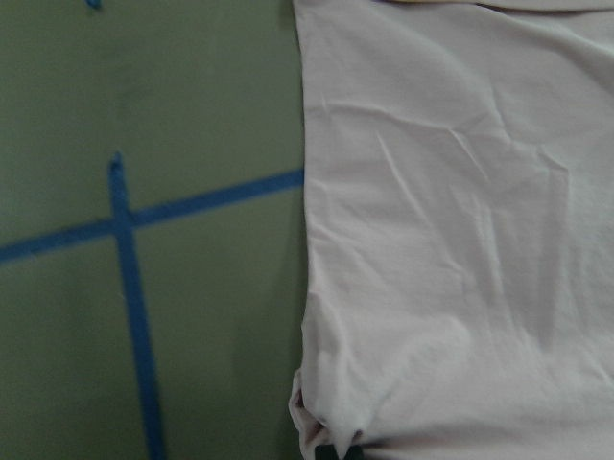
the camera and the surface at (441, 274) more than 11 centimeters apart? Reply YES or NO. -> YES
Tell me the distance between the surface at (436, 327) and the surface at (574, 366). -> Roughly 7.1 centimeters in a straight line.
Between the surface at (376, 42) and the surface at (604, 417), which is at greater depth? -> The surface at (376, 42) lies farther out.
the depth at the surface at (574, 366)? -> Around 22.1 centimeters.
Let me check the distance from the surface at (441, 274) to the surface at (20, 124). -> About 23.8 centimeters.
how far away is the surface at (376, 42) from the surface at (604, 417) -> The distance is about 22.7 centimeters.
